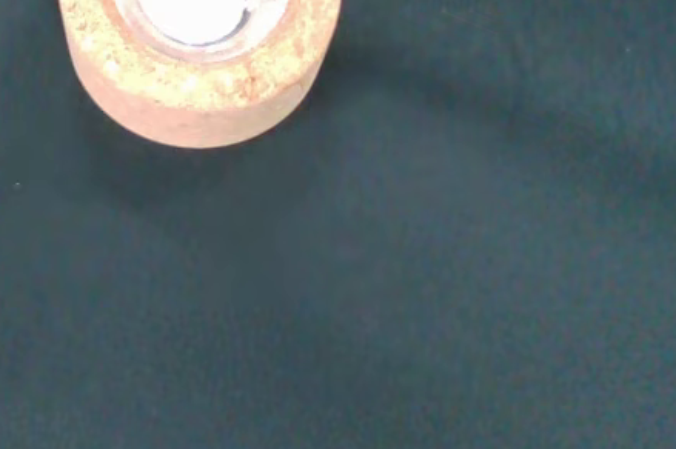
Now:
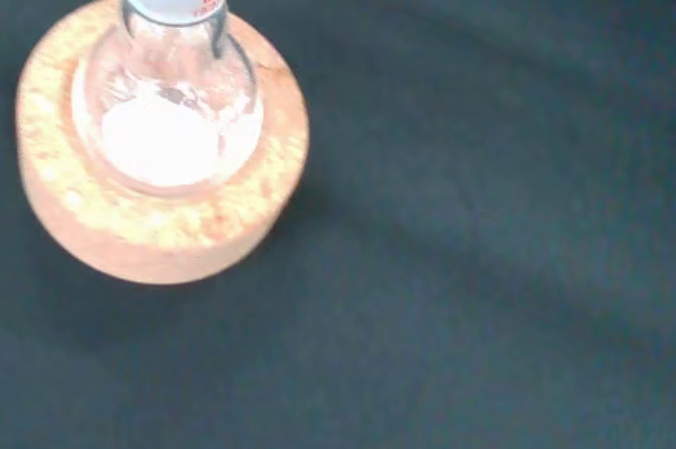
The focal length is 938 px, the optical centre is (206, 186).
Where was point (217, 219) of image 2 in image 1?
[251, 79]
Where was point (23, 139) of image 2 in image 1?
[65, 13]
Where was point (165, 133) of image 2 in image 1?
out of view
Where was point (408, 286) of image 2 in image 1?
[450, 140]
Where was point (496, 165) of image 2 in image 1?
[545, 15]
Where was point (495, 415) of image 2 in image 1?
[536, 261]
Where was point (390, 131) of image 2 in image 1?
out of view
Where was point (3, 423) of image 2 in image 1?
[64, 276]
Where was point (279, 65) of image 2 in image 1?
out of view
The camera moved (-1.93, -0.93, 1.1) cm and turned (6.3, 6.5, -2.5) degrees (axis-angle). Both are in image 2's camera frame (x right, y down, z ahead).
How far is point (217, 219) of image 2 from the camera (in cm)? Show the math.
Match in image 1: (251, 79)
Lens distortion: small
Corrected for the turn = (251, 79) rotated by (-6.3, -6.5, 2.5) degrees = (147, 182)
Parallax in x = 147 - 217 = -70 px
Pixels from centre = 147 - 206 = -59 px
Depth = (focal length * move right - pixels from centre * move ahead) / parallax = (938 * (-1.93) - (-59) * 1.1) / (-70) = (-1810.34 - (-64.9)) / (-70) = -1745.44 / (-70) = 24.9 cm
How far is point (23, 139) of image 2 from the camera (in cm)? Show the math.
Match in image 1: (65, 13)
Lens distortion: small
Corrected for the turn = (65, 13) rotated by (-6.3, -6.5, 2.5) degrees = (-38, 107)
Parallax in x = -38 - 23 = -61 px
Pixels from centre = -38 - 206 = -244 px
Depth = (focal length * move right - pixels from centre * move ahead) / parallax = (938 * (-1.93) - (-244) * 1.1) / (-61) = (-1810.34 - (-268.4)) / (-61) = -1541.94 / (-61) = 25.3 cm
